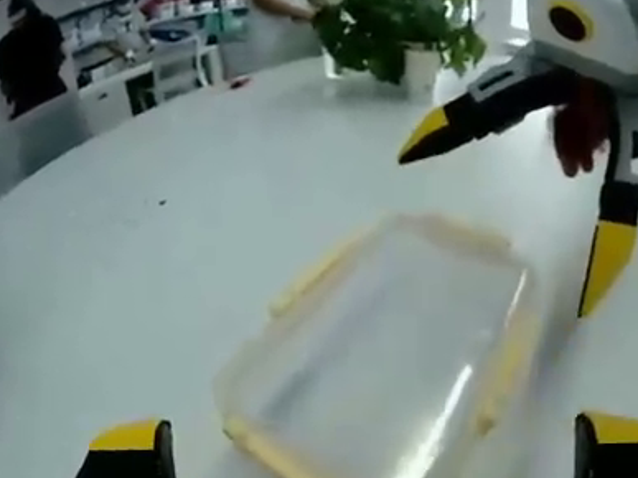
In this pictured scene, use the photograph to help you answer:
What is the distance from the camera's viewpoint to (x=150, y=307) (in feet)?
0.913

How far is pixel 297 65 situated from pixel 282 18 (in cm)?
32.4

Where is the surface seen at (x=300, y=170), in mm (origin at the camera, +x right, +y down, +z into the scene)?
(-25, -88, 446)

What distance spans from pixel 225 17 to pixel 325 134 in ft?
12.464

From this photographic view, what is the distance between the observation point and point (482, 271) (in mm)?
274

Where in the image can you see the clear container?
(391, 366)

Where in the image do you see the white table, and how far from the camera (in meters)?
(86, 294), 0.300 meters

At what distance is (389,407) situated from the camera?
0.192 meters

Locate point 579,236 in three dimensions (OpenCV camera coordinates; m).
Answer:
(0.275, -0.007, 0.298)

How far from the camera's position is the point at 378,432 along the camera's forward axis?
0.589 feet

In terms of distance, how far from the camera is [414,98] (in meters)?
0.673

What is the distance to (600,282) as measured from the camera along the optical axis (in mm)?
121

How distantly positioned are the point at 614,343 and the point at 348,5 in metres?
0.701

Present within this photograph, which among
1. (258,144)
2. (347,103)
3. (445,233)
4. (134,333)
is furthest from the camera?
(347,103)

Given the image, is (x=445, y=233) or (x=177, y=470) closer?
(x=177, y=470)

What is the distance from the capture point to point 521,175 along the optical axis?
0.407 m

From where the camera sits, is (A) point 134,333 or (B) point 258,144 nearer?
(A) point 134,333

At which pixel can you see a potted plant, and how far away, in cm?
(396, 30), 59.8 cm

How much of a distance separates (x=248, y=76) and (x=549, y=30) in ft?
3.541

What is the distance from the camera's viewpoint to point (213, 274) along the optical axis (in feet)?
1.001
